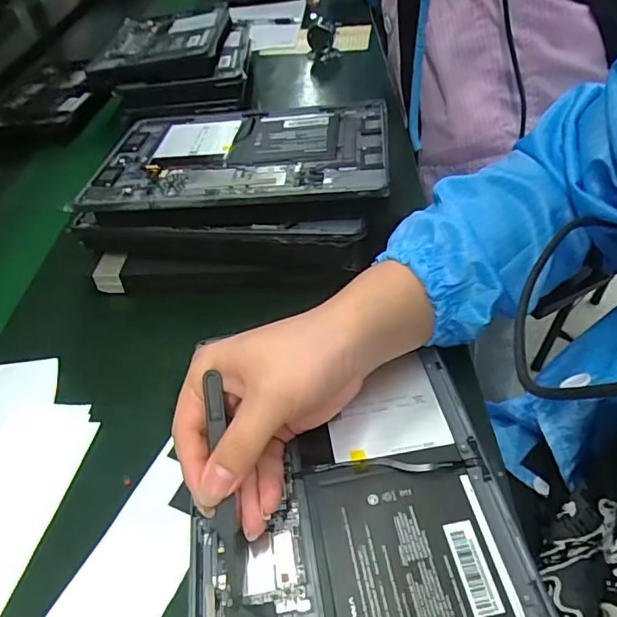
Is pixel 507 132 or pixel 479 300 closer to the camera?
pixel 479 300

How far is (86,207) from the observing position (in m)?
0.41

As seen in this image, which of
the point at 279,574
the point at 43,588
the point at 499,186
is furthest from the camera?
the point at 499,186

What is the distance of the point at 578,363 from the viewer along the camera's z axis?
34.4cm

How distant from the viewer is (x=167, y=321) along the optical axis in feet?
1.52

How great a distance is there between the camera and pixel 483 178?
0.33 m

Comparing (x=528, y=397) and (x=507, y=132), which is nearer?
(x=528, y=397)

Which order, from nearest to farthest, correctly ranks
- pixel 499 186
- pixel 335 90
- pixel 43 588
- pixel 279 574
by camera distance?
pixel 279 574 < pixel 43 588 < pixel 499 186 < pixel 335 90

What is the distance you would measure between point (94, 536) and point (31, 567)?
0.04m

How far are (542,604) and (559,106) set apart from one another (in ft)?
1.02

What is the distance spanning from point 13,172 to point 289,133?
0.57 metres

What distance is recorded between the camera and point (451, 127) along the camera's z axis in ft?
1.89

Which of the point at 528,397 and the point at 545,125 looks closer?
the point at 545,125

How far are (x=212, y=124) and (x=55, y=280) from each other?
0.713ft

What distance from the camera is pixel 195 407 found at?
0.868 ft

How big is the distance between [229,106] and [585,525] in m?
0.62

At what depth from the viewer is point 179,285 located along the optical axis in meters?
0.45

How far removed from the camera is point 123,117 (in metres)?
0.71

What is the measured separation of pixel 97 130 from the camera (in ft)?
2.38

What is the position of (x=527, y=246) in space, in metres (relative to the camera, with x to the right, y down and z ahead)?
(0.142, -0.040, 0.325)

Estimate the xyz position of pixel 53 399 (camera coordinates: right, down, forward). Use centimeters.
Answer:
(-19.2, 6.9, 37.8)

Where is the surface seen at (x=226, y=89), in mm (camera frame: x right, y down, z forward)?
(-111, -295, 676)

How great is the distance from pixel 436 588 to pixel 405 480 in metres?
0.06
